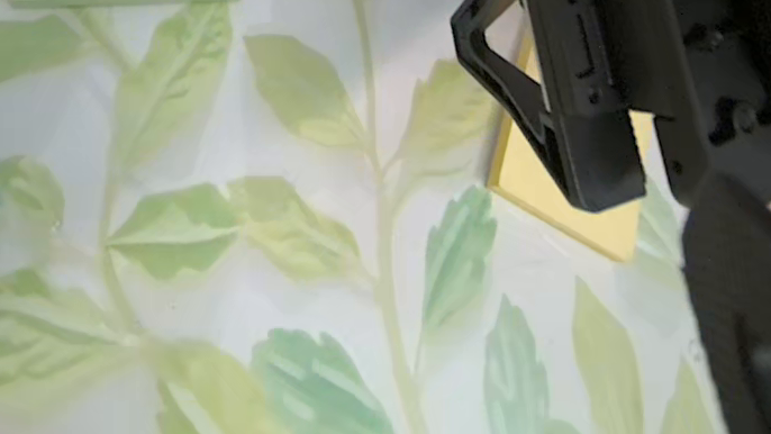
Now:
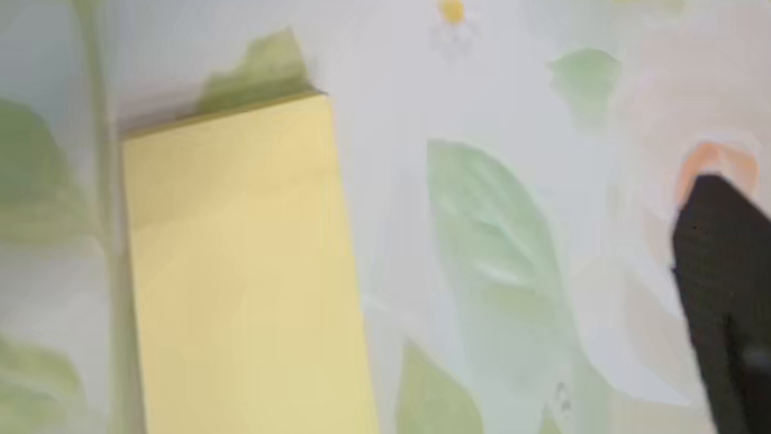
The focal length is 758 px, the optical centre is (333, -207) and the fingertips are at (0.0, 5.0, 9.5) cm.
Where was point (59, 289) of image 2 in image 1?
[342, 180]
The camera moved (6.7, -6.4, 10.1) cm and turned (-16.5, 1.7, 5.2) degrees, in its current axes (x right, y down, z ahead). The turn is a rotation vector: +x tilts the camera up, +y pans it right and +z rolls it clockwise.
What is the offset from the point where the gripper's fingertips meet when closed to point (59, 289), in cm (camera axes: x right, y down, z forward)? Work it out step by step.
Same point in image 1: (342, 180)
Lens distortion: small
With the camera's turn undone = (342, 180) rotated by (16.5, -1.7, -5.2) degrees = (342, -67)
Disparity in y = -67 - 289 = -356 px
Pixels from centre = -67 - (-207) = 140 px
Depth = (focal length × move down - pixels from centre × move ahead) / disparity = (758 × (-6.4) - 140 × 10.1) / (-356) = (-4851.2 - 1414) / (-356) = -6265.2 / (-356) = 17.6 cm
Right of the camera ≈ -6.4 cm
Down from the camera ≈ 10.8 cm
From the fingertips = (right, down, depth) - fingertips = (-6.4, 10.8, 17.6) - (0.0, 5.0, 9.5) = (-6.4, 5.8, 8.1) cm
Between the fingers? no
